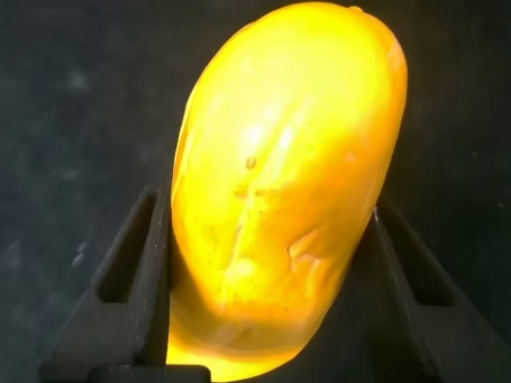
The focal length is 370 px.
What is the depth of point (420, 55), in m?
0.129
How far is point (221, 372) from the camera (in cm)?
11.9
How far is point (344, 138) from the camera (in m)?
0.087
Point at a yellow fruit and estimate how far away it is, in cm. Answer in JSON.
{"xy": [295, 107], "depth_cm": 8.6}
